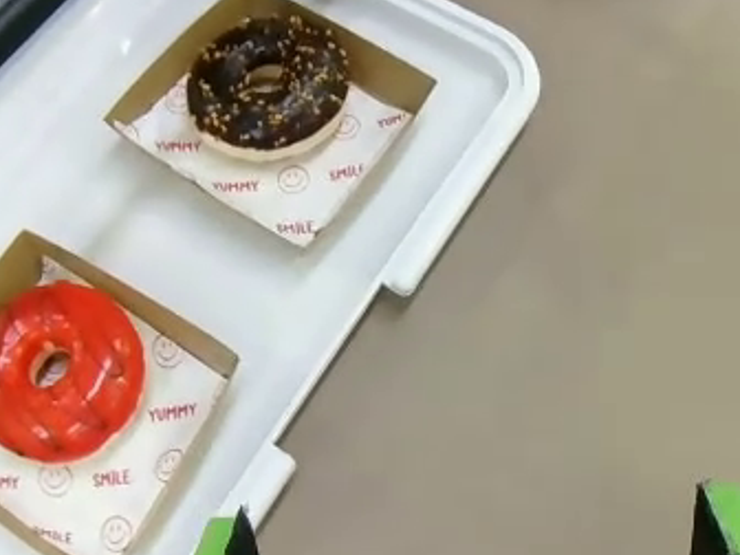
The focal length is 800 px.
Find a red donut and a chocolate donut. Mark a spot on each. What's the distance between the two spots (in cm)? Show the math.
Red donut: pixel (58, 355), depth ≈ 36.3 cm
Chocolate donut: pixel (249, 113), depth ≈ 41.6 cm
Difference in the image plane ≈ 15.4 cm
Depth difference = 41.6 − 36.3 = 5.3 cm
Straight-line distance = √(difference in the image plane² + depth difference²) = √(15.4² + 5.3²) = 16.3 cm
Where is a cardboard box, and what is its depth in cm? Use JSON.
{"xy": [14, 271], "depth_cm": 37.5}
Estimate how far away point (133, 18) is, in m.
0.473
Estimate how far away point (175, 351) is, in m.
0.390
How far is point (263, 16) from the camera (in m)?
0.465
